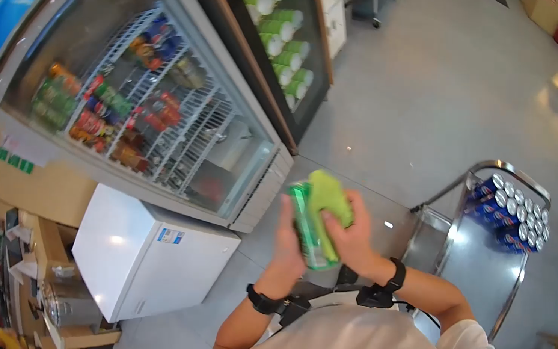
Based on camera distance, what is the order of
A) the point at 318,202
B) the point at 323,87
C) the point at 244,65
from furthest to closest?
the point at 323,87 > the point at 244,65 > the point at 318,202

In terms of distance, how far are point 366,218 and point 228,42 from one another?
0.680m

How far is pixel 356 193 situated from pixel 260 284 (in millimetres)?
211

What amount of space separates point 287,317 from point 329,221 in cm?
19.6

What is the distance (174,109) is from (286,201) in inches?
27.89

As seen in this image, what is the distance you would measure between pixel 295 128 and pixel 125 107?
0.961 m

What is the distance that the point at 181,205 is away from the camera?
3.134 feet

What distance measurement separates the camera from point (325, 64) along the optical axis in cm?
135.8

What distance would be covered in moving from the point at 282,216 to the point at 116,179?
2.263 feet

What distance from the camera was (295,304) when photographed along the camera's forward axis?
341mm

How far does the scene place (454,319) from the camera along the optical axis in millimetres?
250

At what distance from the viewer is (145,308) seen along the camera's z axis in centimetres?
89.9

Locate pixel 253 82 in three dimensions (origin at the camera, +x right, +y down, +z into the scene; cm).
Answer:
(-10.5, -36.5, 86.3)

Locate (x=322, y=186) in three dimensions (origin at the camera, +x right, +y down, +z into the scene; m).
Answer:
(0.061, 0.017, 0.325)

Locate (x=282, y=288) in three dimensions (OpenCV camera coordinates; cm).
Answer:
(0.3, 18.3, 33.9)

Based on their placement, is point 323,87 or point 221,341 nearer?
point 221,341

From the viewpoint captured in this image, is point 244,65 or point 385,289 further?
point 244,65

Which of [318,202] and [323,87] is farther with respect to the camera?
[323,87]

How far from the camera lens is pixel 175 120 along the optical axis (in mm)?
847

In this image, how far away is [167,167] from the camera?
990mm

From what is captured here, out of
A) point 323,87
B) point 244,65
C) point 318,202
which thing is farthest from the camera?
point 323,87

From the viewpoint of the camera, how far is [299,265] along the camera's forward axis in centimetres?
34.1

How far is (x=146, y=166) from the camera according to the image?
0.824m
